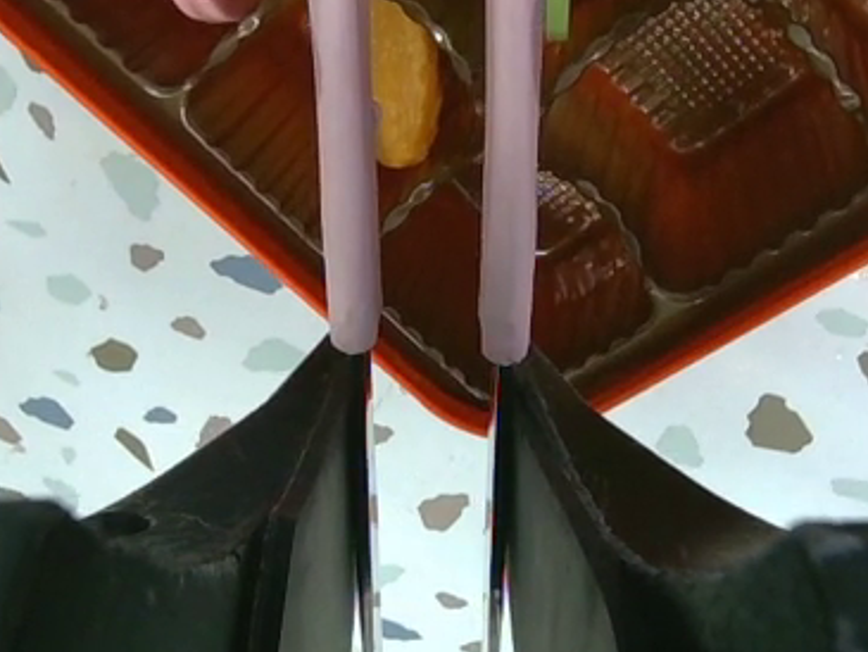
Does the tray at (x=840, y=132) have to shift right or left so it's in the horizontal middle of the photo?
left
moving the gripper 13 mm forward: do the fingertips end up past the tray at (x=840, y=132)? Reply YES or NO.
NO
